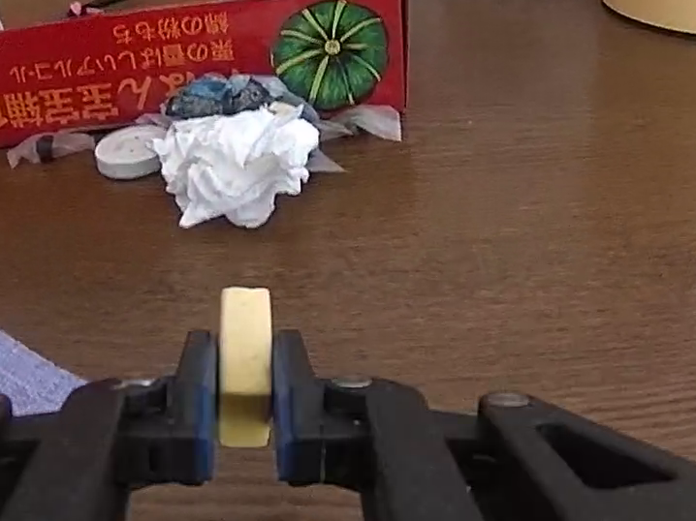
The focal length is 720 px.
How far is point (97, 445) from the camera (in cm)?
7.7
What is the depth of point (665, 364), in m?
0.20
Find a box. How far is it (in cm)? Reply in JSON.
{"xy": [48, 71], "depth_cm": 36.9}
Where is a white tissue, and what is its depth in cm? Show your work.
Position in the image: (227, 167)
Opposite edges: (231, 115), (248, 226)
Size in pixels = √((248 − 231)² + (226 − 115)²) = 112 px
True size ≈ 4.7 cm
Distance from the camera = focal length × true size / size in pixels = 720 × 4.7 / 112 = 30.2 cm
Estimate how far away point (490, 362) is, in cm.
21.3
